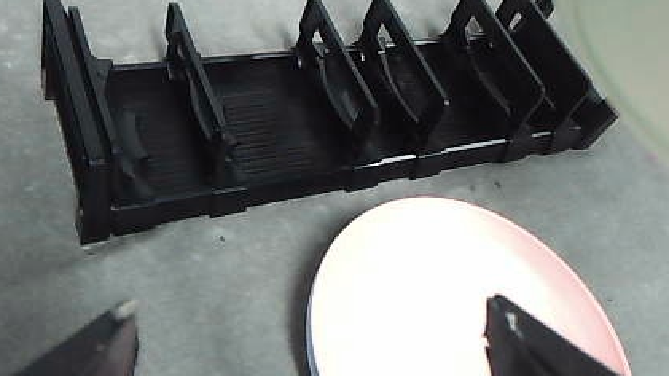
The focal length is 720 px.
Operator: The pink plate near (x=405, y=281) within 0.62 m of the fingers' ends?
Robot: Yes.
